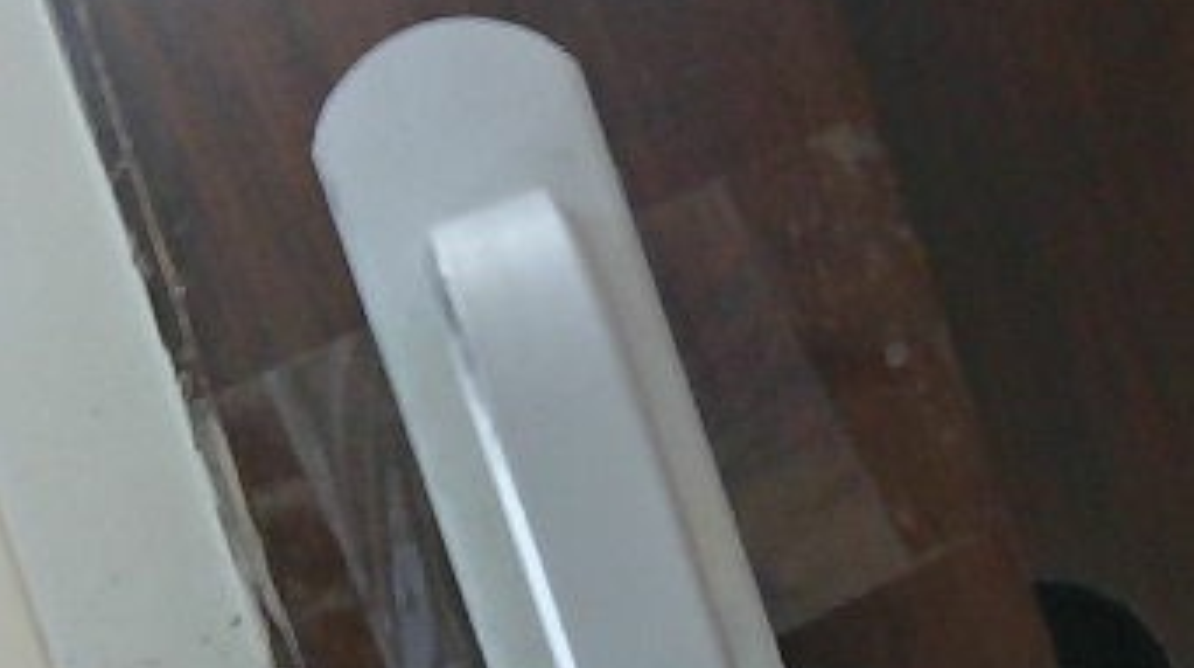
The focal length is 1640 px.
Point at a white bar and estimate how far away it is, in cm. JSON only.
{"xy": [589, 550], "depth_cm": 14.8}
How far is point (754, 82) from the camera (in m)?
0.18
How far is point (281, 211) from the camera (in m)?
0.18
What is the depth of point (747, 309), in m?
0.18
